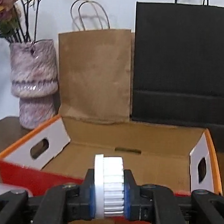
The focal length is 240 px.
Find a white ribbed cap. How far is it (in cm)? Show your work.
Location: (108, 185)
Endpoints: (94, 186), (124, 186)
Apparent size = 124 - 94 = 30 px
Real size ~ 1.4 cm
Distance = focal length * real size / apparent size = 240 * 1.4 / 30 = 11.2 cm
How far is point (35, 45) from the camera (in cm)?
57.1
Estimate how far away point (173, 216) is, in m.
0.072
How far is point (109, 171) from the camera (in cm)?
11.7
